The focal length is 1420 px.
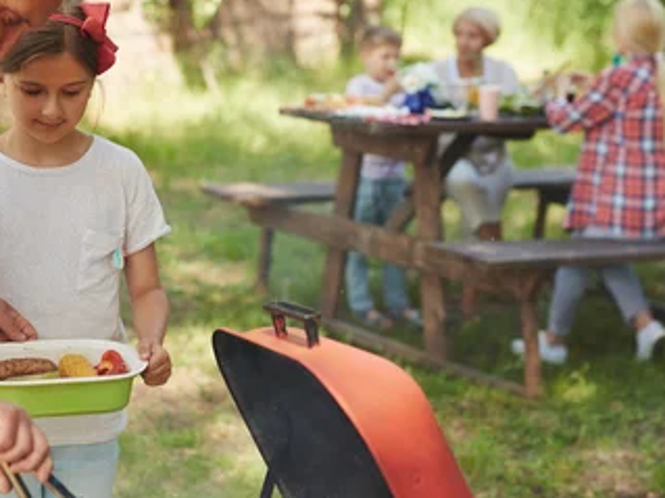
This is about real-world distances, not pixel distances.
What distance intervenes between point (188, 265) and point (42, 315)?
4914 millimetres

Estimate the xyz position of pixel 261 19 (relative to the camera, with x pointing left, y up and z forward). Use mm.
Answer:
(669, 2170, 13364)

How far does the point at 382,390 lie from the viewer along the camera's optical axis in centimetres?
232

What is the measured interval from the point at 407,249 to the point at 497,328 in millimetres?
877

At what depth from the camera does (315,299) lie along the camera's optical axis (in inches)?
289

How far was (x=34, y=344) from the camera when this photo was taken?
268cm

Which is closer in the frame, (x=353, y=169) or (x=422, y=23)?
(x=353, y=169)

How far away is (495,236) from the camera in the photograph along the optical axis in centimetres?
753

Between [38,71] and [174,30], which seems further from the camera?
[174,30]

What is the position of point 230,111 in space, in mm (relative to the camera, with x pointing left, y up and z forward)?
(870, 1173, 12055)

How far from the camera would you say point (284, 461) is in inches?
107

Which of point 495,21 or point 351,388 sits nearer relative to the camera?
point 351,388

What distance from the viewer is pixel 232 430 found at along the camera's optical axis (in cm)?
537

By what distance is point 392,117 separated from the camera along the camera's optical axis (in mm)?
6462

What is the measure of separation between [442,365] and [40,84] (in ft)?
12.3

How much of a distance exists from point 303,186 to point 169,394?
86.6 inches

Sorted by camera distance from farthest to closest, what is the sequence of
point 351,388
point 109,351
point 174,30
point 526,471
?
point 174,30 → point 526,471 → point 109,351 → point 351,388

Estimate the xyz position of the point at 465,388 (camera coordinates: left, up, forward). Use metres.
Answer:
(-0.56, -0.58, 6.01)

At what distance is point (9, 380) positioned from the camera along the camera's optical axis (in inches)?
97.0

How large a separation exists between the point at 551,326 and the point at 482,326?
60 cm

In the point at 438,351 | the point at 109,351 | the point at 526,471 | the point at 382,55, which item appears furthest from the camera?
the point at 382,55

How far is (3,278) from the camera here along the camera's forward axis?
2.88 metres

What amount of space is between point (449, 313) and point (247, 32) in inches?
257
